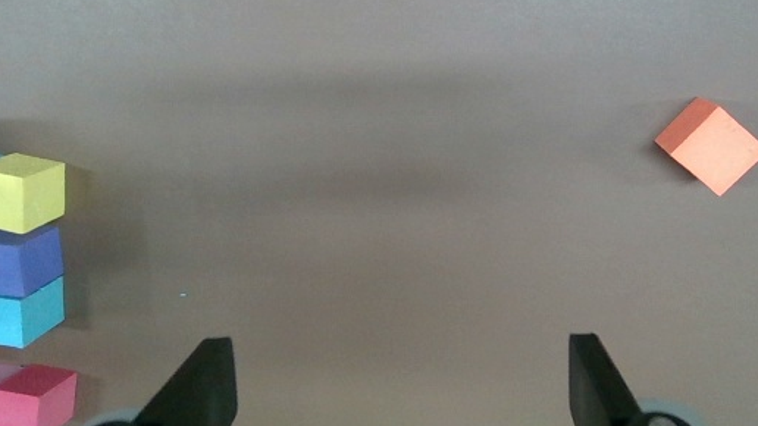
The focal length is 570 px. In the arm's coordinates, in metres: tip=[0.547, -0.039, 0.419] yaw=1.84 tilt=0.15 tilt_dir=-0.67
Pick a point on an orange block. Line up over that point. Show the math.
Orange block: at (704, 140)
Spot straight below the gripper: (478, 109)
Error right in the picture ≈ 0.206 m
Error up in the picture ≈ -0.019 m
Picture right, in the arm's axes = (cos(yaw), sin(yaw)) = (cos(1.84), sin(1.84)) = (-0.266, 0.964)
Picture up, in the arm's axes = (-sin(yaw), cos(yaw)) = (-0.964, -0.266)
Move = error right × picture right + error up × picture up = 0.206 × (-0.266, 0.964) + (-0.019) × (-0.964, -0.266) = (-0.036, 0.204) m
Target = tip + move = (0.547, -0.039) + (-0.036, 0.204) = (0.511, 0.165) m
Length of the move = √((-0.036)² + 0.204²) = 0.207 m
Lined up already (within 0.02 m)? 0.207 ≥ 0.02, so no
